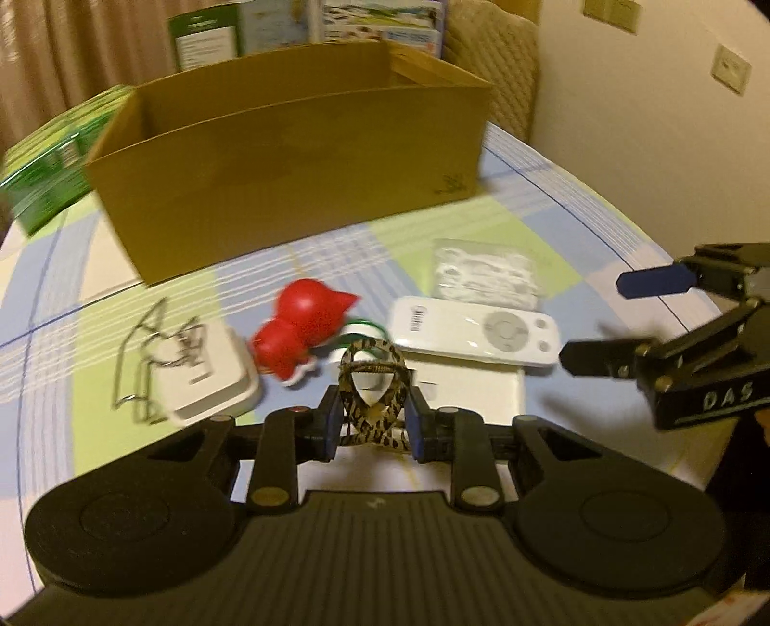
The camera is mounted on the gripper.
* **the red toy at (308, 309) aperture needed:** 3.5 centimeters.
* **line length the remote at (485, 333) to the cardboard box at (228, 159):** 21.0 centimeters.
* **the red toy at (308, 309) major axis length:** 6.3 centimeters.
